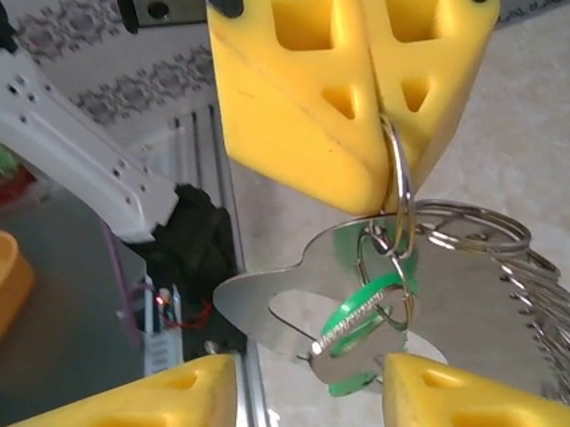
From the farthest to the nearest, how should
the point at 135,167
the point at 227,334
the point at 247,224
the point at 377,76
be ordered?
the point at 247,224
the point at 227,334
the point at 135,167
the point at 377,76

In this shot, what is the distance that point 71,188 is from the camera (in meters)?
0.464

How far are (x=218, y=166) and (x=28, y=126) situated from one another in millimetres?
349

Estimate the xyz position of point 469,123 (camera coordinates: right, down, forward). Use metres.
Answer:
(0.233, -0.114, 0.648)

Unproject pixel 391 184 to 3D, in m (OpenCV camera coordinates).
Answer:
(0.017, -0.005, 0.084)

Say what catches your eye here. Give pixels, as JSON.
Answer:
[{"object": "key", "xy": [280, 316]}]

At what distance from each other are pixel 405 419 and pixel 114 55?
2.473 feet

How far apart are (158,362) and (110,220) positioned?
0.623 ft

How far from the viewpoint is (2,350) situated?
2.206 feet

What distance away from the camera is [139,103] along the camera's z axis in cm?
80.6

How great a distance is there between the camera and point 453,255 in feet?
0.326

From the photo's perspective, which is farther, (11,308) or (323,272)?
(11,308)

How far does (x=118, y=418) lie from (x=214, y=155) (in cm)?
70.3

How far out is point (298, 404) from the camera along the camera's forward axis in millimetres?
517

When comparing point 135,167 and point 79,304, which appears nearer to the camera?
point 135,167

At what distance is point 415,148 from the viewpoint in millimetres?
82

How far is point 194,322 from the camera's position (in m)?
0.599

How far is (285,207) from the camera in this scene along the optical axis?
66.5 cm
